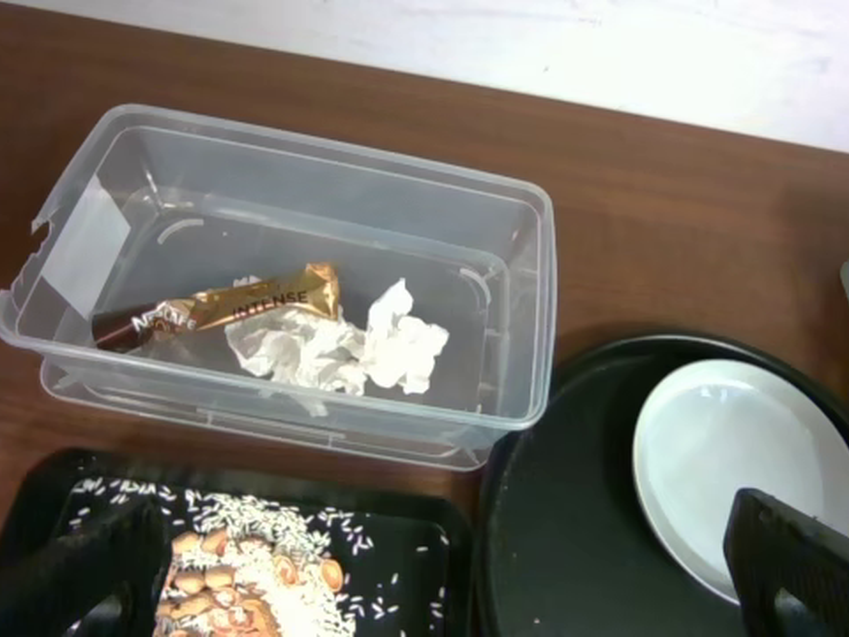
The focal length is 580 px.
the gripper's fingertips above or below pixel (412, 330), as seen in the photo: Below.
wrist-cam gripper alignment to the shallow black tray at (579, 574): Right: 88 millimetres / down: 261 millimetres.
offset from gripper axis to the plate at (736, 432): Right: 231 millimetres / down: 214 millimetres.
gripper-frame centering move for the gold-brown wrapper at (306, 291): Left: 102 millimetres / down: 88 millimetres.
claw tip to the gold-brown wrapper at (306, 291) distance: 330 millimetres.
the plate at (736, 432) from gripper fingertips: 440 millimetres.
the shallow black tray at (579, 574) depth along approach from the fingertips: 209 millimetres.
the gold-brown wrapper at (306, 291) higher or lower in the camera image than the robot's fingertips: Higher.
